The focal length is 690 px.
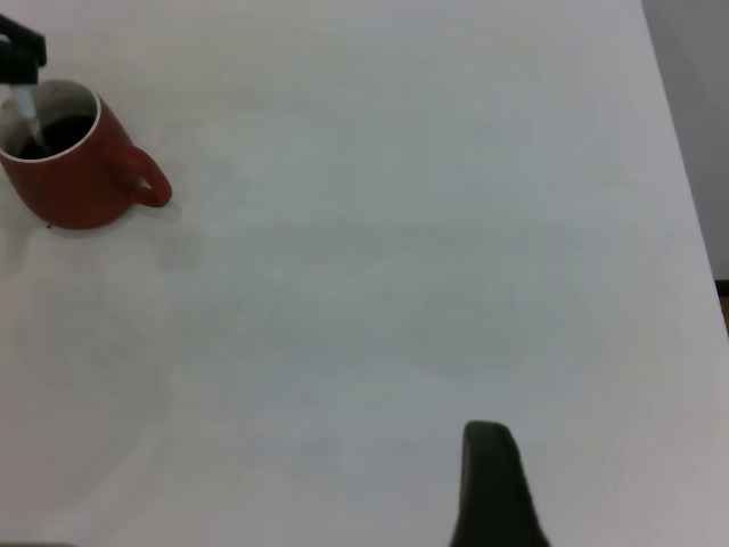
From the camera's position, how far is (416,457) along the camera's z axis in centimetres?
46.6

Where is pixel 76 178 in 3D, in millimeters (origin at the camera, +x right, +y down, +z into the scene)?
(-202, -73, 502)

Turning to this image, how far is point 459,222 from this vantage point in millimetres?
555

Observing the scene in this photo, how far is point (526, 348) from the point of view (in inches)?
19.84

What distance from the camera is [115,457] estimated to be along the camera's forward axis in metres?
0.464

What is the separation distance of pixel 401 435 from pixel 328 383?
6.3cm

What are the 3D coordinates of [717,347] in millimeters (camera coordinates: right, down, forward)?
(259, 49, 506)

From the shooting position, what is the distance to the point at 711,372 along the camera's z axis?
0.497m

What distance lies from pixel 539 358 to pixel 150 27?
463mm

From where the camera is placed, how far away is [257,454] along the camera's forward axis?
466 mm

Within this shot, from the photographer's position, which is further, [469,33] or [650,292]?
[469,33]

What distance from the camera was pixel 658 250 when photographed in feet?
1.786

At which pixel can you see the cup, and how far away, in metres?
(74, 188), 0.509 metres

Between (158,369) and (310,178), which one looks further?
(310,178)

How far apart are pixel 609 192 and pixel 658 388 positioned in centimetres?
16.8

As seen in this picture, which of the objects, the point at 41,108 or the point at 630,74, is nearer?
the point at 41,108

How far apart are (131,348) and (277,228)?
143 mm

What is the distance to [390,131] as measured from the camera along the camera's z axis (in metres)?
0.598
